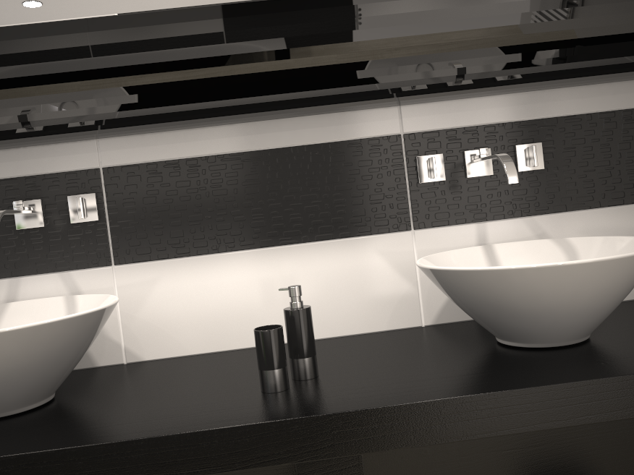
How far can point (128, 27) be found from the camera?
4.99 feet

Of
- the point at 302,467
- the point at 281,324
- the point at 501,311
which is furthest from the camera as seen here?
the point at 281,324

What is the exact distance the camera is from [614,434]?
5.66ft

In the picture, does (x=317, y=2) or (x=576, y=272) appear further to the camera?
(x=317, y=2)

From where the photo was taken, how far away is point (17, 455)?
45.1 inches

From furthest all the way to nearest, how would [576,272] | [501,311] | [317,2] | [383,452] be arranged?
[383,452]
[317,2]
[501,311]
[576,272]

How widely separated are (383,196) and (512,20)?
568 mm

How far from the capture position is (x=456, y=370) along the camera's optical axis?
138 cm

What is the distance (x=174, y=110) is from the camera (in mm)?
1641

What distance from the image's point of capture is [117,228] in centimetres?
179

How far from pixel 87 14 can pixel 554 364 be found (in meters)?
1.32

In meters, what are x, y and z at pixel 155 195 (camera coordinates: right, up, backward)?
(-0.46, 0.12, -1.79)

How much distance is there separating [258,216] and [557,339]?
0.84 meters

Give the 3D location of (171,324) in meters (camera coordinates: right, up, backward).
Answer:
(-0.41, -0.25, -1.81)

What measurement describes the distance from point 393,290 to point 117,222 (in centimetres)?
81

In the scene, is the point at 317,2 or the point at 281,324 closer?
the point at 317,2

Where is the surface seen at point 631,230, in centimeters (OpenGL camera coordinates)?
(92, 2, -190)

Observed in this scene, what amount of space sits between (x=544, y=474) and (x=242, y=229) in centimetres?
104

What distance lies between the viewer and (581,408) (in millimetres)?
1220

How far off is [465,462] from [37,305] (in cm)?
122

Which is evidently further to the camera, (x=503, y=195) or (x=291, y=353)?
(x=503, y=195)

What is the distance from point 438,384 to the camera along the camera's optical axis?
4.23 feet

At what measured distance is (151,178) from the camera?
1.79m
